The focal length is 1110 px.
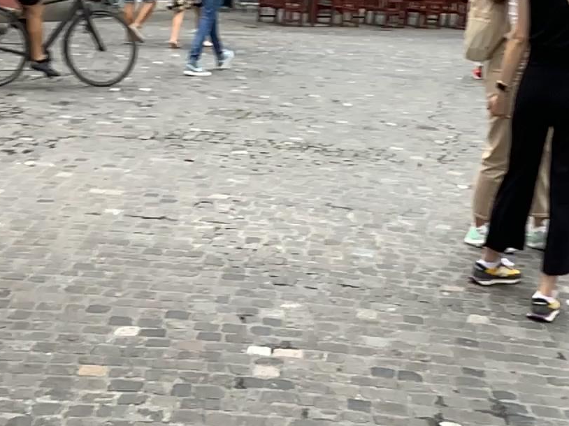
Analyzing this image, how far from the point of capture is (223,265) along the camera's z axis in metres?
4.85

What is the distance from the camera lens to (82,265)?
15.6 feet

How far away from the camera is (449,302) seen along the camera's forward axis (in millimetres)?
4579

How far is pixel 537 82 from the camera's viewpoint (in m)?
4.43

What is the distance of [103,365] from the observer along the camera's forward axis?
3.70m

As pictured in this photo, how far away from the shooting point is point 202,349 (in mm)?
3896

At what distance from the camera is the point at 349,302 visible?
4.49 m
